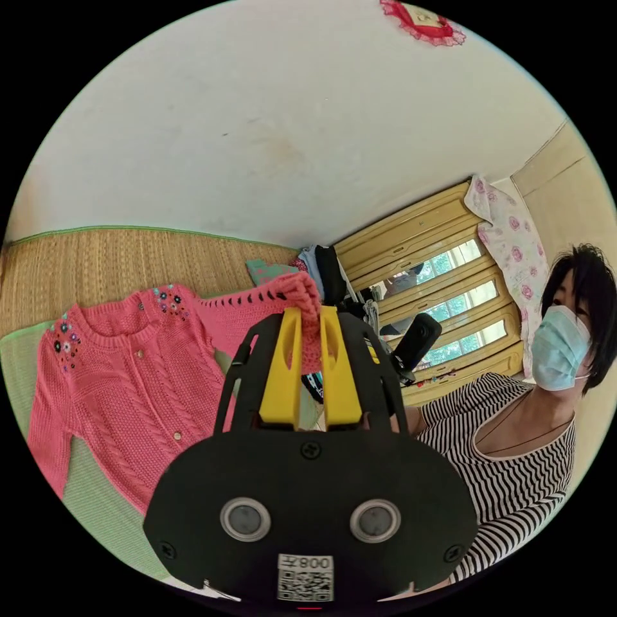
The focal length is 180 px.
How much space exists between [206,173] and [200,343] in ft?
1.60

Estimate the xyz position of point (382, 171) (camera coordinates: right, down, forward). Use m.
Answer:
(0.344, -0.696, 0.671)

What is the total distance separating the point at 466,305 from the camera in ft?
3.98

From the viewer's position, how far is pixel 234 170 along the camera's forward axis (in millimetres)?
406

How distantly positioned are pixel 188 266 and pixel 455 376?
2.07 m

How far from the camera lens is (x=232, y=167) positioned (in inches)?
15.39

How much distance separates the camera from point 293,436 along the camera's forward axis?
0.05 meters

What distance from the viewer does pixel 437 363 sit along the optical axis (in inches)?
54.40

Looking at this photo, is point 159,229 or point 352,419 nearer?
point 352,419

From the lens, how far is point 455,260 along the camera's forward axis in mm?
1129

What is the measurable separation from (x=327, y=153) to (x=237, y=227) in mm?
480

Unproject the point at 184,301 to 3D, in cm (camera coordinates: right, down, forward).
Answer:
(-36.7, -4.0, 44.6)

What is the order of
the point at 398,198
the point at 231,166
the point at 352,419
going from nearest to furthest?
1. the point at 352,419
2. the point at 231,166
3. the point at 398,198

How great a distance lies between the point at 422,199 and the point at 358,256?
733mm

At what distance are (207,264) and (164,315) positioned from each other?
0.946 ft

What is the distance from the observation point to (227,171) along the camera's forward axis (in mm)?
398

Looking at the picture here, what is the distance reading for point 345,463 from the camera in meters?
0.04

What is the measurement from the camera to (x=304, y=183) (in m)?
0.61

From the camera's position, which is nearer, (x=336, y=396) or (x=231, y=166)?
(x=336, y=396)

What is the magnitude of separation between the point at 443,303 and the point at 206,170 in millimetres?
1702

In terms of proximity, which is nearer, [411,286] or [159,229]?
[159,229]

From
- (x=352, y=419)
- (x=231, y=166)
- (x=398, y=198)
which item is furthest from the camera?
(x=398, y=198)

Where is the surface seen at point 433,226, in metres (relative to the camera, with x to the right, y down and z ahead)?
(0.936, -0.680, 1.095)
